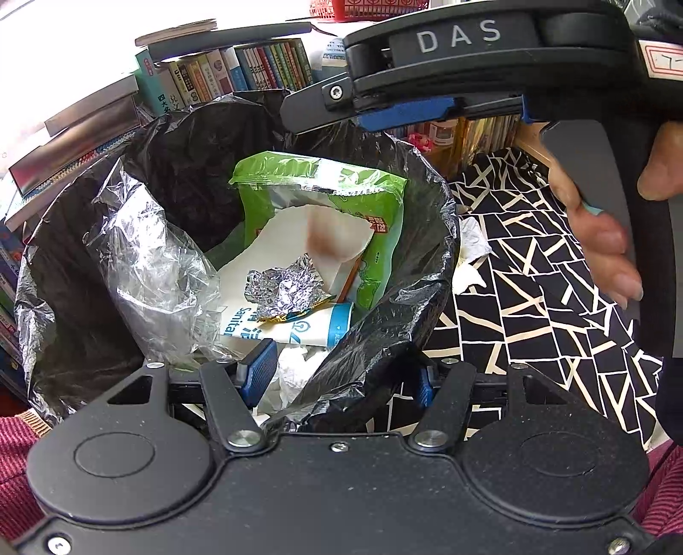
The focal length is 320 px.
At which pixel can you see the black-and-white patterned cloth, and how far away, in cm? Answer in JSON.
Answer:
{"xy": [534, 299], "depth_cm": 40.5}

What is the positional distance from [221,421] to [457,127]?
616 mm

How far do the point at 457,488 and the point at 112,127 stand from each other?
0.38m

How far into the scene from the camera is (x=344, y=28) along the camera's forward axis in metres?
0.38

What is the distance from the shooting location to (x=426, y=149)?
49.7 cm

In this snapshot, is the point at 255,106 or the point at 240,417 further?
the point at 255,106

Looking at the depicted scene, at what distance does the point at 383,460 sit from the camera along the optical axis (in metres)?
0.06

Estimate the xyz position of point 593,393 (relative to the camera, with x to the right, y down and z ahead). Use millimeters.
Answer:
(336, 151, 304)

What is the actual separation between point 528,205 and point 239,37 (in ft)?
1.90

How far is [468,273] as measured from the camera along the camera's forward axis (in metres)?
0.43

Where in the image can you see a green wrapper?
[376,192]

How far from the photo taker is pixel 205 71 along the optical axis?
0.31m

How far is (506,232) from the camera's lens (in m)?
0.50

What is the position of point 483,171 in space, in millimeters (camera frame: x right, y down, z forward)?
(294, -202, 574)

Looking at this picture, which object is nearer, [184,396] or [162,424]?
[162,424]

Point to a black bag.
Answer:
(384, 329)

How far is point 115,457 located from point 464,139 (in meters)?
0.64

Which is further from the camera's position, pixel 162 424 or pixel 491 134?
pixel 491 134

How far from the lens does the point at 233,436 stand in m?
0.06

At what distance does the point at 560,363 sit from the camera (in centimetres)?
33.7
